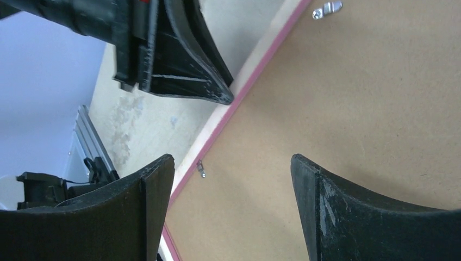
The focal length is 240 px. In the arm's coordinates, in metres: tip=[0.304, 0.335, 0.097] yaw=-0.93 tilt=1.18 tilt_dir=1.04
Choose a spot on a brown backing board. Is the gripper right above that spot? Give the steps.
Brown backing board: at (351, 103)
Going straight down, the gripper lands at: (295, 159)
Error right in the picture ≈ 0.049 m
Error up in the picture ≈ 0.042 m
Picture right, in the arm's axes = (cos(yaw), sin(yaw)) = (cos(-0.93), sin(-0.93)) = (0.598, -0.802)
Picture up, in the arm's axes = (-sin(yaw), cos(yaw)) = (0.802, 0.598)
Move = error right × picture right + error up × picture up = 0.049 × (0.598, -0.802) + 0.042 × (0.802, 0.598) = (0.063, -0.014) m
Goal = tip + move = (0.304, 0.335) + (0.063, -0.014) = (0.367, 0.321) m
Distance to move = √(0.063² + (-0.014)²) = 0.065 m
Lined up (within 0.02 m)? 0.065 ≥ 0.02, so no
